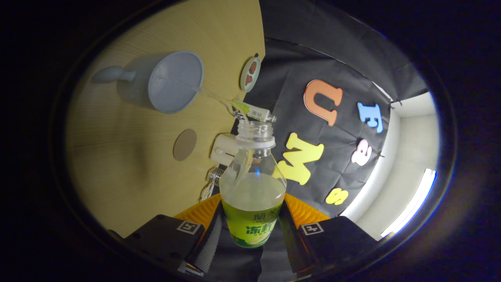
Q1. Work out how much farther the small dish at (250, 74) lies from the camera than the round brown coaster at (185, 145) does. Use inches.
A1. 8.3 in

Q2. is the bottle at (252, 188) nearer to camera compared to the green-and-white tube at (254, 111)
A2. yes

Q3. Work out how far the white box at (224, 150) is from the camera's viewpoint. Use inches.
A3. 20.8 in

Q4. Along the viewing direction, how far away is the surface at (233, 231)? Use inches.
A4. 4.3 in

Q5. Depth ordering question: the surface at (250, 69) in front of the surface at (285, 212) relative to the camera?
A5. no

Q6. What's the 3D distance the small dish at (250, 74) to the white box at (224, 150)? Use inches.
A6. 19.1 in

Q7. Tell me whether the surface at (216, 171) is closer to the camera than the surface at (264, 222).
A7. no

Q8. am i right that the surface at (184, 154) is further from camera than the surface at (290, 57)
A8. no

